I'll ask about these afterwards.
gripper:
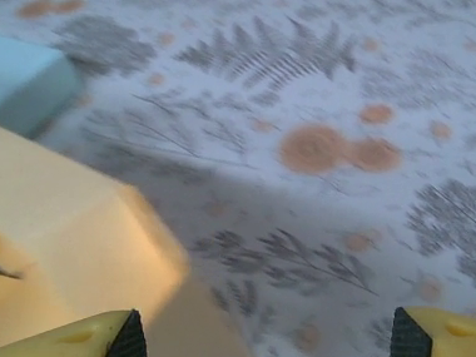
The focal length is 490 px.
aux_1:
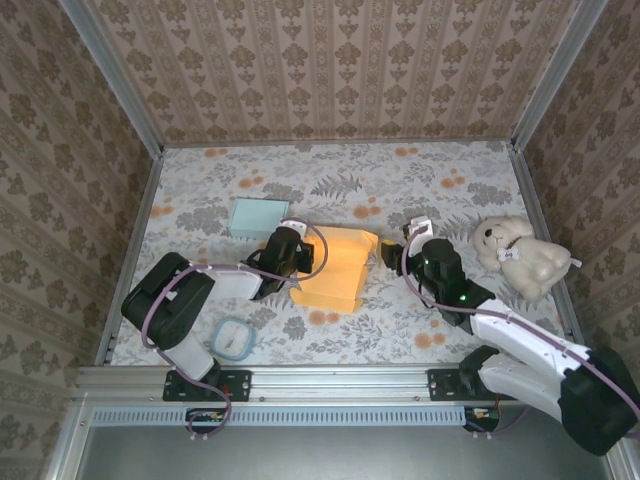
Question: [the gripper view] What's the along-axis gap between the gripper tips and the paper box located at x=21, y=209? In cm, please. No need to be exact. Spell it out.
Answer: seven centimetres

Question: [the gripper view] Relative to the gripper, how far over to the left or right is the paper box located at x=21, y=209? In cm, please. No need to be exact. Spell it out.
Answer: eight centimetres left

